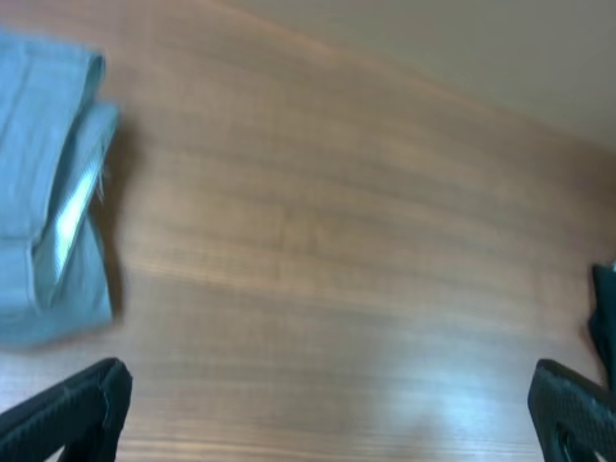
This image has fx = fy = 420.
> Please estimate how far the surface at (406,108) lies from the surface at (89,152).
Just about 42.0 cm.
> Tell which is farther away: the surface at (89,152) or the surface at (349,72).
The surface at (349,72) is the farther one.
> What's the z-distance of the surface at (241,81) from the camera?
That's 51.0 cm.
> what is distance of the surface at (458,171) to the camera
Approximately 58.6 cm.
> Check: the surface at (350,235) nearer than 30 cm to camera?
no
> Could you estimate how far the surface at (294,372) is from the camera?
Roughly 39.8 cm.
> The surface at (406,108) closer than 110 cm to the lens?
yes
